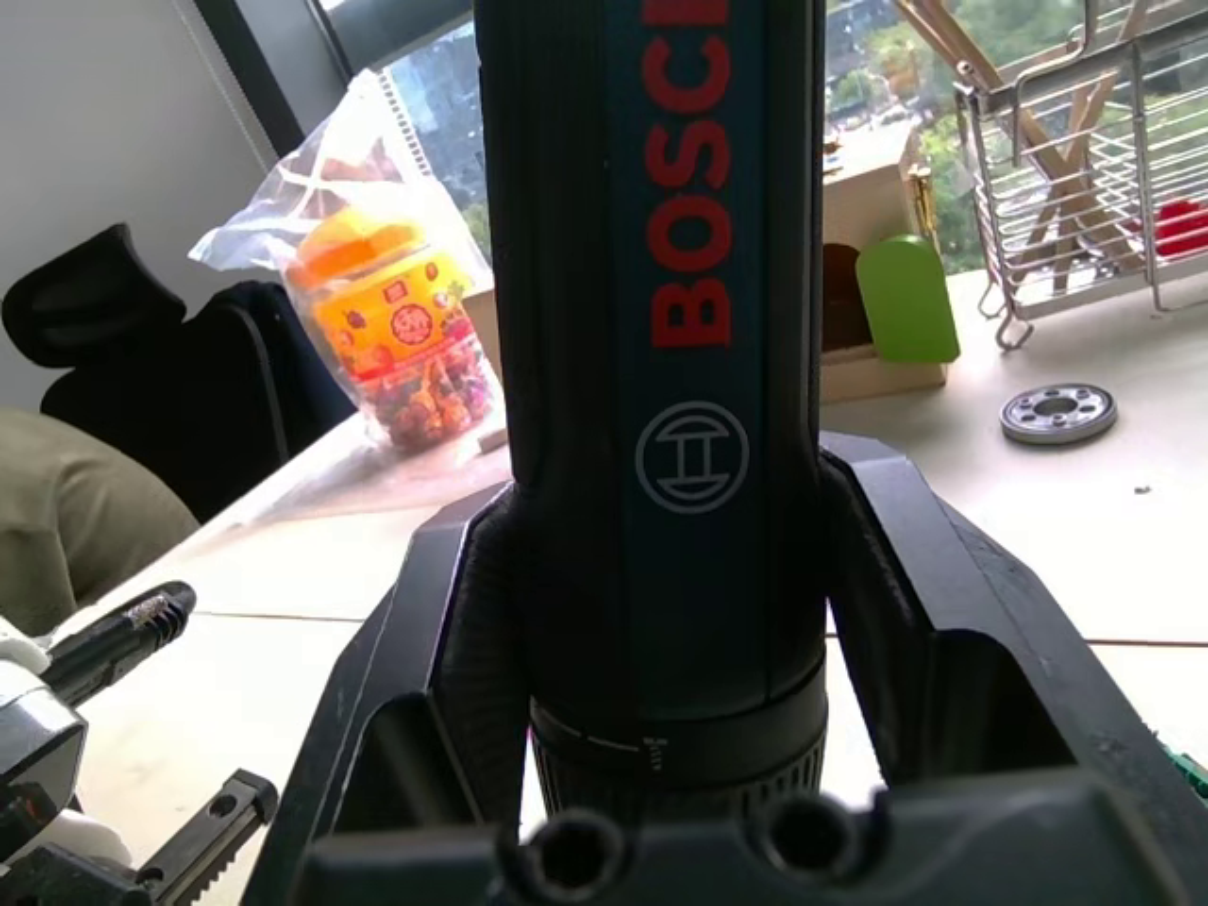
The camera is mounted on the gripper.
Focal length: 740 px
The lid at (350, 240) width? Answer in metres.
0.048m.

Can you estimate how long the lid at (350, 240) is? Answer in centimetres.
8.8cm.

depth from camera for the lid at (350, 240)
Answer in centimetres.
57.8cm.

